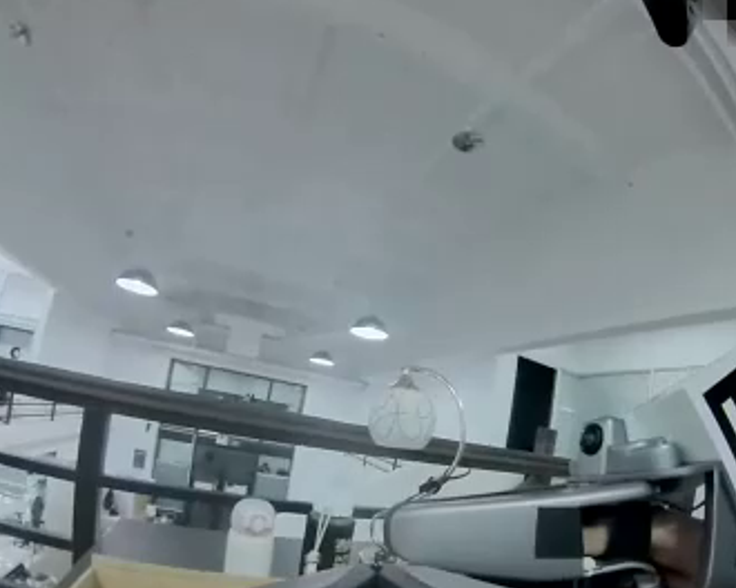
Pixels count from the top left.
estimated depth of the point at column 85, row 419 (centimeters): 60
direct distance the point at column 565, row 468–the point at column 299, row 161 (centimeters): 358
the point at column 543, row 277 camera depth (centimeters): 385
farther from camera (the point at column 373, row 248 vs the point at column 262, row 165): point at column 373, row 248
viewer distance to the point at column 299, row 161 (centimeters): 360
